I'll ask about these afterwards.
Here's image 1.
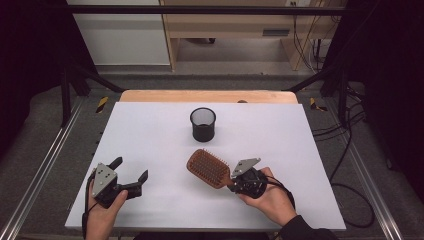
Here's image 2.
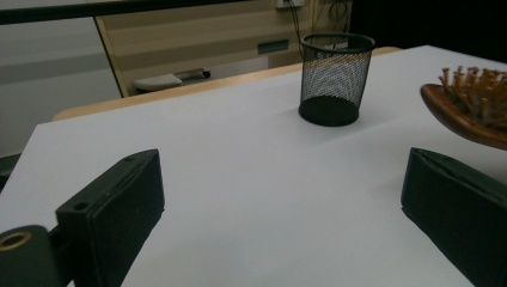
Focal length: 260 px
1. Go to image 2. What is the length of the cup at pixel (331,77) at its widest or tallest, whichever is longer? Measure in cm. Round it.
12
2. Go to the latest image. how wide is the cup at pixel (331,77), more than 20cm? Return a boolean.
false
